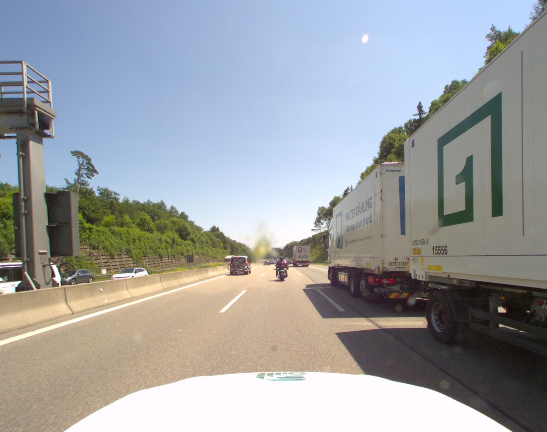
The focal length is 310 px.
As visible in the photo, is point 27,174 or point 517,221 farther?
point 27,174

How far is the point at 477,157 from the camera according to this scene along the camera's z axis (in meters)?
4.35

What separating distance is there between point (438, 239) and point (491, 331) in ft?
5.50

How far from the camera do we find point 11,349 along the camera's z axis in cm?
524

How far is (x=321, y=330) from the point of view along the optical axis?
6105 mm

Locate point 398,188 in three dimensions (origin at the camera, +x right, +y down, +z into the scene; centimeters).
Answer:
(310, -64, 770)

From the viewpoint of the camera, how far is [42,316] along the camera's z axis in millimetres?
7476

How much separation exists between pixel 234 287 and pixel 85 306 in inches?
320

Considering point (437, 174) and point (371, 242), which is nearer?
point (437, 174)

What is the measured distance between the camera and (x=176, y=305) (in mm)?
9897

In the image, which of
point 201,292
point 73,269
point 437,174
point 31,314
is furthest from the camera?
point 73,269

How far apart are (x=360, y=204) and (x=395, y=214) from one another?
2772 millimetres

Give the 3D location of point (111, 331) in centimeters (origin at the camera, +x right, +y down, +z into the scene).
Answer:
(-351, 247, 639)

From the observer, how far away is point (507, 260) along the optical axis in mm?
3595

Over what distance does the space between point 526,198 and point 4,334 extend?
9.34 metres

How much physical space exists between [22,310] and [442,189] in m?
9.33

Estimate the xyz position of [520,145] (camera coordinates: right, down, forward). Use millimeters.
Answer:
(2808, -770, 3583)

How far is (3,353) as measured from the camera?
16.4 feet

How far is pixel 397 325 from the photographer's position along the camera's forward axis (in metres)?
6.53

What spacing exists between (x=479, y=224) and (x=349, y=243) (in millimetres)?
7675

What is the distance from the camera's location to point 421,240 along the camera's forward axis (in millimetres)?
5851

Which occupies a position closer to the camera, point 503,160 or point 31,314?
point 503,160

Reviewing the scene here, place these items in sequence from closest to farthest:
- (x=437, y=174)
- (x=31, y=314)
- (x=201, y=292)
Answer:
(x=437, y=174)
(x=31, y=314)
(x=201, y=292)
